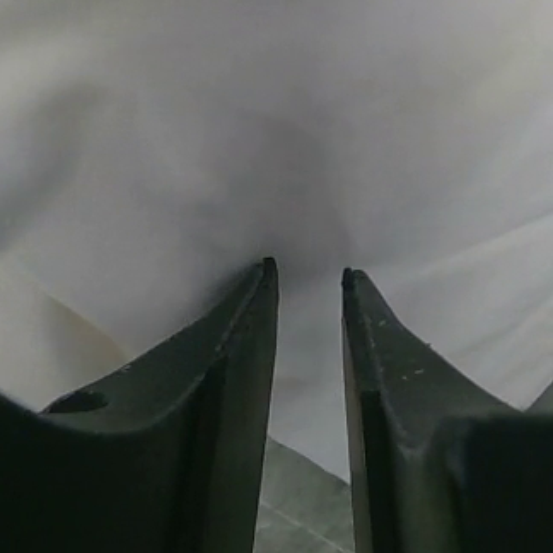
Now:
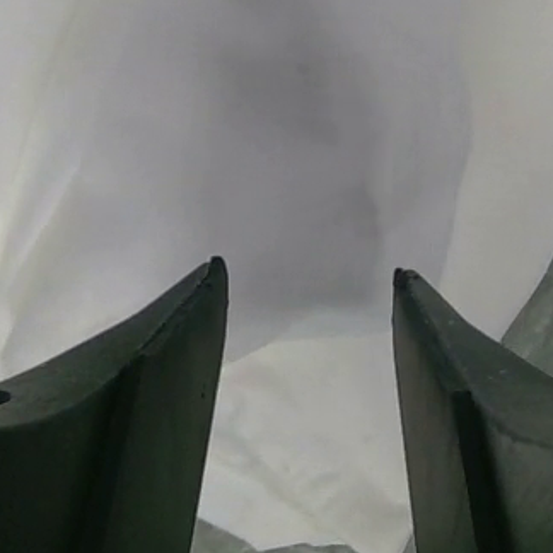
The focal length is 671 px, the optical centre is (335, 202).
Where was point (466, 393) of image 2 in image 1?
on the gripper
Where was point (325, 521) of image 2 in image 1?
hidden
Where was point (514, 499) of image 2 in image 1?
on the gripper
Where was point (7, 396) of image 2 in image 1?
on the gripper
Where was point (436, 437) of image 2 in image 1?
on the gripper
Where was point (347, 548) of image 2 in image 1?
out of view
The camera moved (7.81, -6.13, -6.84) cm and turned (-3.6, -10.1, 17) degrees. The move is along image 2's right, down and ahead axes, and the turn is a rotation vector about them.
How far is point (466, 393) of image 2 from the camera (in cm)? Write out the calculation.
Match in image 1: it moves with the camera, so can't triangulate
Depth ≈ 8.0 cm
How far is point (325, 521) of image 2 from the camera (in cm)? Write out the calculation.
Match in image 1: hidden, so can't triangulate
Depth ≈ 27.1 cm
